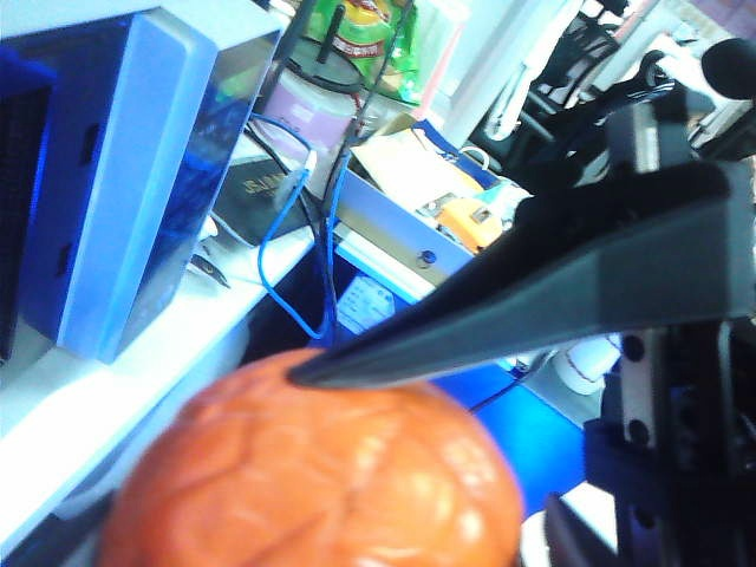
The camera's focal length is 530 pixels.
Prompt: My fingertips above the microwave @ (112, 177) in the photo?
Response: No.

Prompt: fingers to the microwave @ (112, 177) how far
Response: The microwave sits 242 mm from the gripper's fingertips.

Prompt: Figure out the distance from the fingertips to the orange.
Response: Measured from the fingertips, the orange is 22 mm away.

